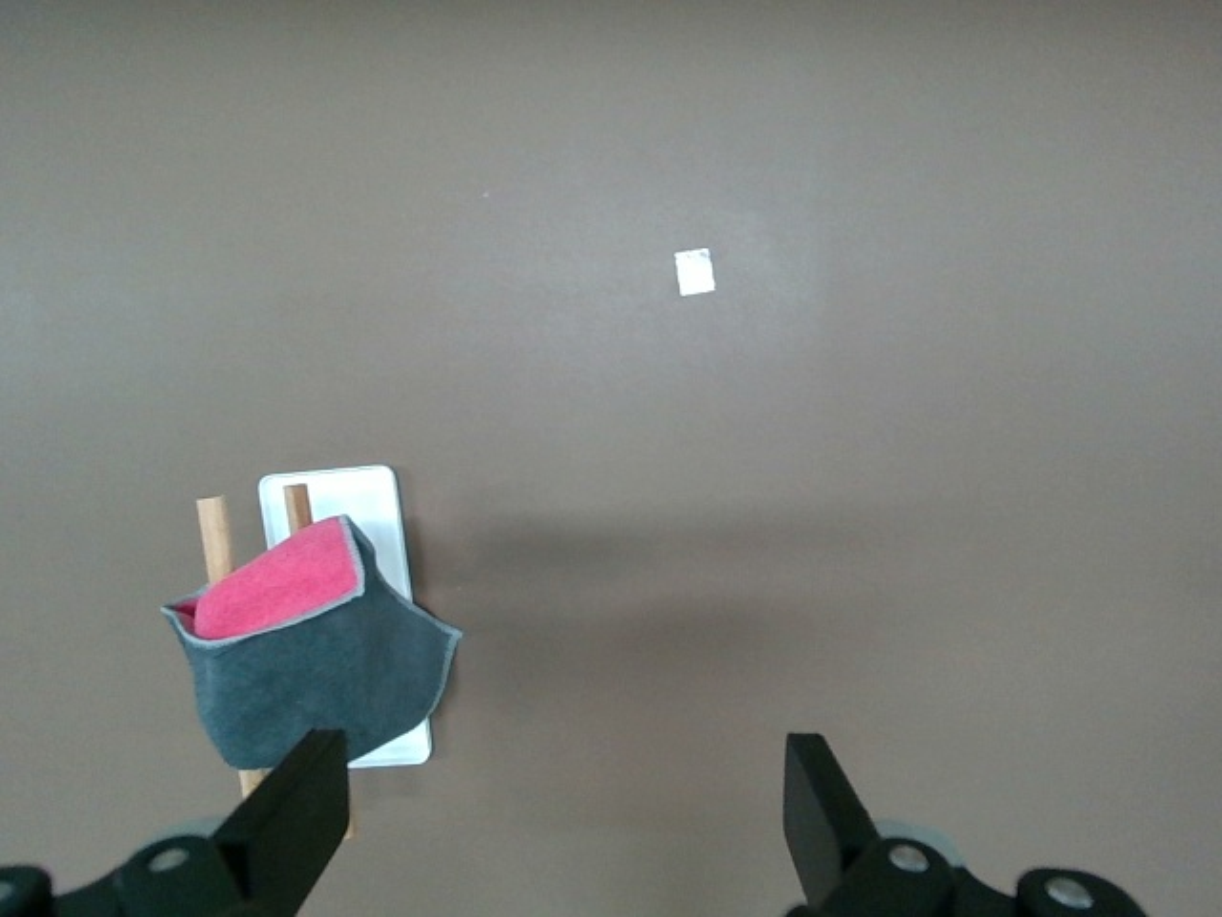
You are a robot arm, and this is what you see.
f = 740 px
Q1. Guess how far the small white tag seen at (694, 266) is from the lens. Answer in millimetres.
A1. 536 millimetres

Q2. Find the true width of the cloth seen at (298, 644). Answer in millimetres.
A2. 148 millimetres

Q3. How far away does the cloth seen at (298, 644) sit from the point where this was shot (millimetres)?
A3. 452 millimetres

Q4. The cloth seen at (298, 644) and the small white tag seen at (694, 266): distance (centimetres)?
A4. 36.7 centimetres

